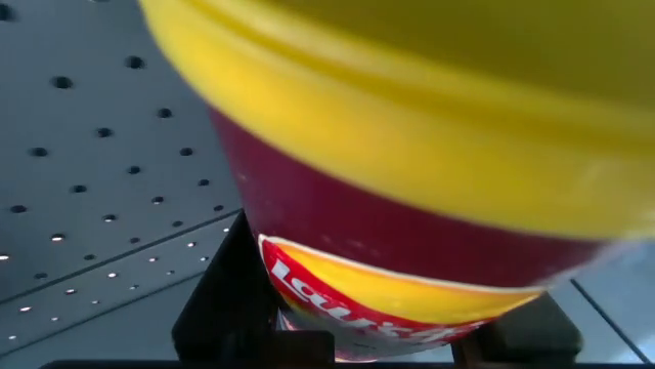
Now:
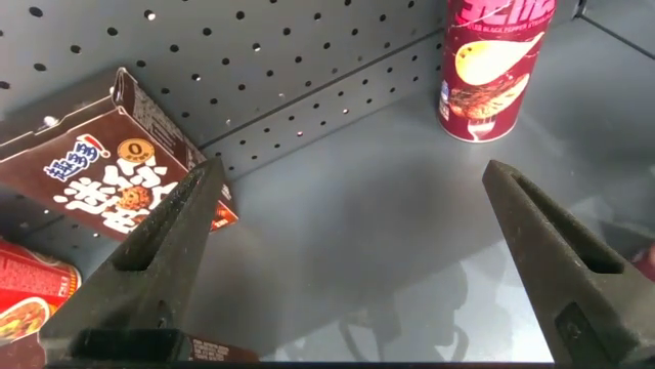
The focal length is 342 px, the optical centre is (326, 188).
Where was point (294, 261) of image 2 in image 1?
out of view
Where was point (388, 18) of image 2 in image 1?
[213, 184]
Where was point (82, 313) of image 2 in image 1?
on the gripper
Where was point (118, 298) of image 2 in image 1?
on the gripper
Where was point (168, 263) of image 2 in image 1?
on the gripper
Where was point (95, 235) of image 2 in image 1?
out of view
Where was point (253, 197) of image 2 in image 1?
out of view
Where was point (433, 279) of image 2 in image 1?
out of view
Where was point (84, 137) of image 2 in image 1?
out of view
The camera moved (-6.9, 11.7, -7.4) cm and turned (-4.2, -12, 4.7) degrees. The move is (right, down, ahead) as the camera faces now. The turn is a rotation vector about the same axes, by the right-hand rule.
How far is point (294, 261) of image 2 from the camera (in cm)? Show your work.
In image 1: out of view, so can't triangulate
Depth ≈ 27.8 cm
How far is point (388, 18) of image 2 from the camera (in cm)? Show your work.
In image 1: (213, 184)
Lens distortion: small
Without the rotation = (213, 184) rotated by (4.2, 12, -4.7) degrees = (287, 166)
Shift in y = 166 − 18 = 148 px
Pixels from centre = 166 − 188 = -22 px
Depth = (focal length × move down − pixels from centre × move ahead) / shift = (342 × 11.7 − (-22) × (-7.4)) / 148 = (4001.4 − 162.8) / 148 = 3838.6 / 148 = 25.9 cm
